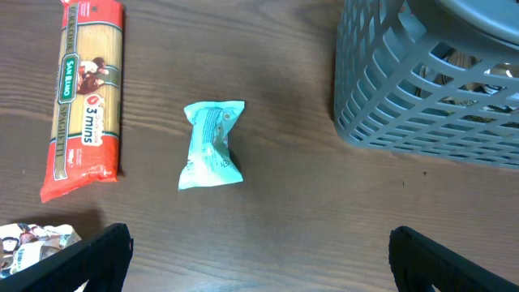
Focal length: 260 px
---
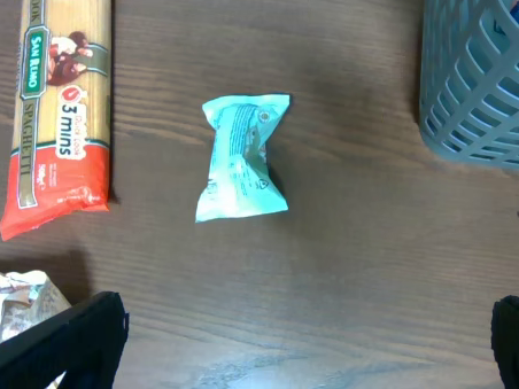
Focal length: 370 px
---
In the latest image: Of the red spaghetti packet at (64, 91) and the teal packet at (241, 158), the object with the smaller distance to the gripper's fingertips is the teal packet.
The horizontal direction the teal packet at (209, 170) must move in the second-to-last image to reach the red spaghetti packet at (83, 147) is left.
